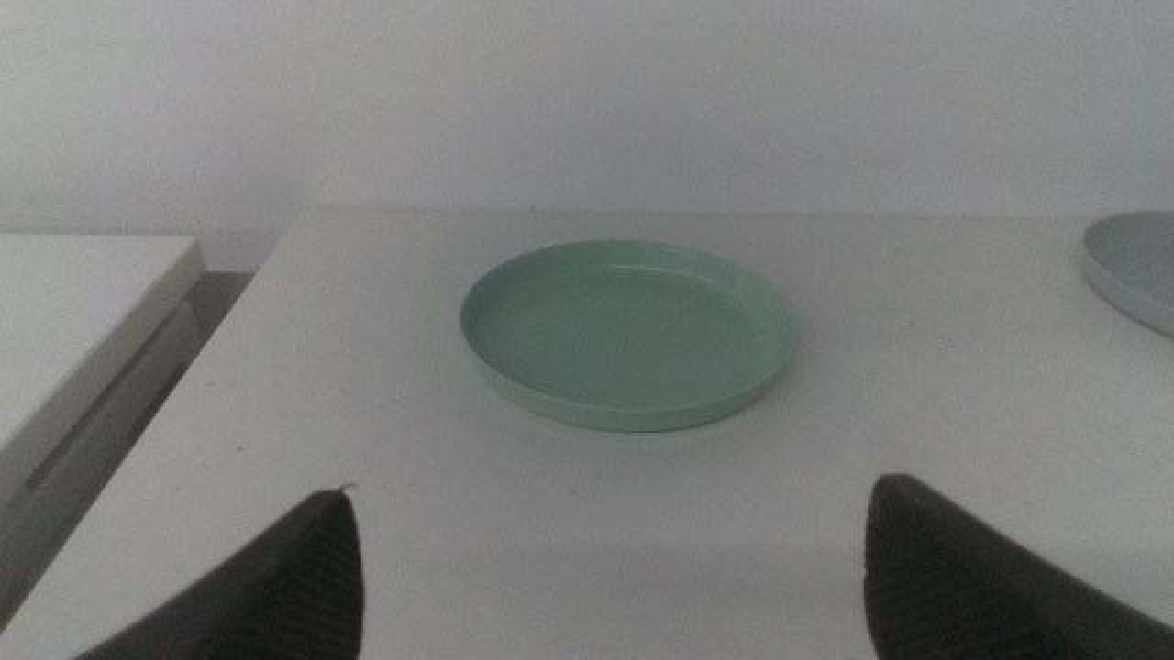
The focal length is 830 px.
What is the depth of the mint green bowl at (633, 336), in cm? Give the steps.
Physical span ~ 18.4 cm
Opposite edges: (465, 335), (797, 335)
Span in the image = 797 - 465 = 332 px
Depth = focal length * physical span / span in the image = 830 * 18.4 / 332 = 46.0 cm
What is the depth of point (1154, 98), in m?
0.60
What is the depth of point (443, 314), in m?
0.50
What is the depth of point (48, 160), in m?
0.61
